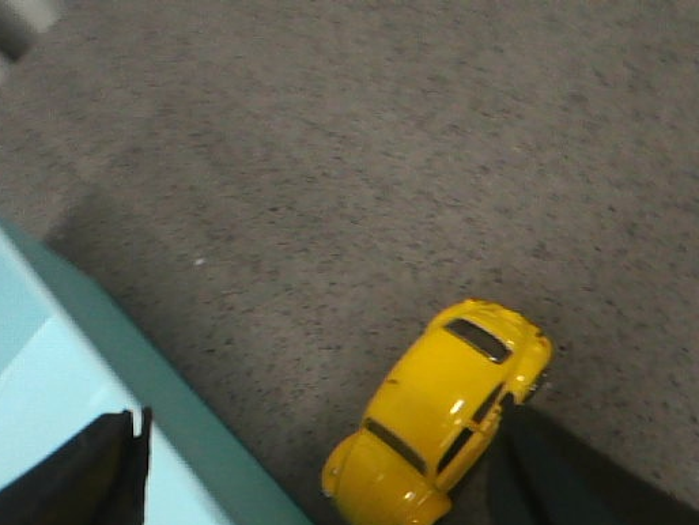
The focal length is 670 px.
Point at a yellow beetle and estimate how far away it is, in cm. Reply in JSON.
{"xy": [480, 359], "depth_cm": 24.5}
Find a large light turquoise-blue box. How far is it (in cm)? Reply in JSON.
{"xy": [3, 350], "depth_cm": 37.6}
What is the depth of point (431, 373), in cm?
24.8
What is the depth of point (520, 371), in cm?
24.6
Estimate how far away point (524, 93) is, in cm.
32.1
